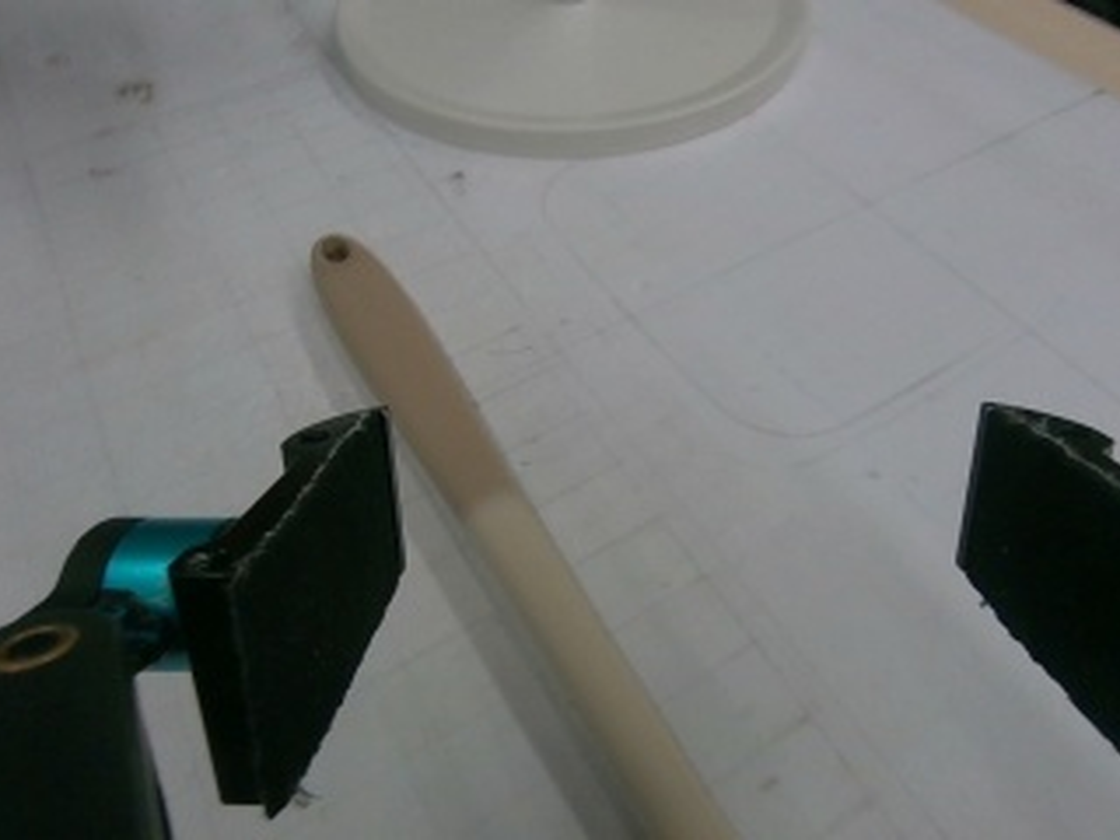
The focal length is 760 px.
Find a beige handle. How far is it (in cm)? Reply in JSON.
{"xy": [404, 362], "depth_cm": 20.9}
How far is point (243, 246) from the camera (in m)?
0.260
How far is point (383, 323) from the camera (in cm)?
21.7
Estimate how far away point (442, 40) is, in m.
0.317
